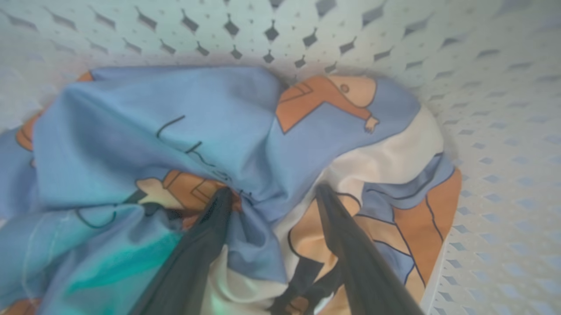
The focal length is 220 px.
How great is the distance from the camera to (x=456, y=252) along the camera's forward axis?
0.119 meters

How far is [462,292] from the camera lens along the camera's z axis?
11.6 centimetres

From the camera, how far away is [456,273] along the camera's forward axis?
11.9 centimetres

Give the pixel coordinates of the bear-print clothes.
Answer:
[175, 131]

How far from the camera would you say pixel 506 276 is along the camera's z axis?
0.312 feet

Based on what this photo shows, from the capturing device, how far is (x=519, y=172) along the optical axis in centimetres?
8.4

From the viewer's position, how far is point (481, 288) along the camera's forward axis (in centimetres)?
10.6

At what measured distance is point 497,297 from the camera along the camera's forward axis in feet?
0.323
